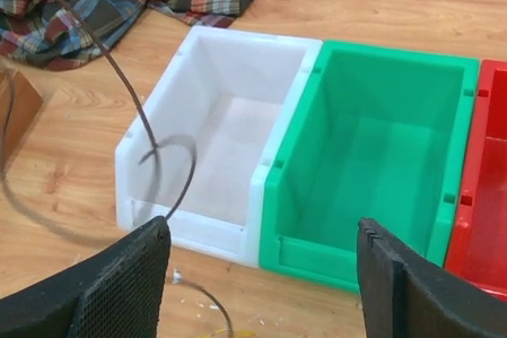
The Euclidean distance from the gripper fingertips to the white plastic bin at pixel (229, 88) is 33 centimeters.
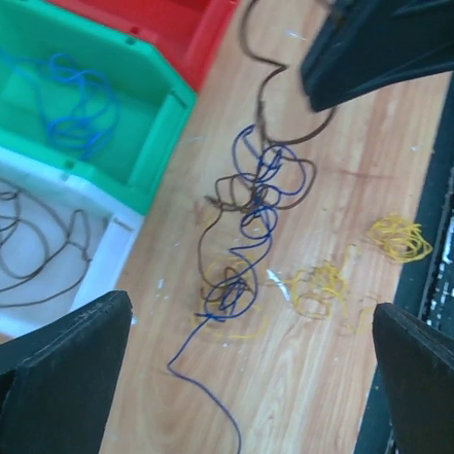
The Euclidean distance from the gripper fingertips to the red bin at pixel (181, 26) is 39 centimeters.
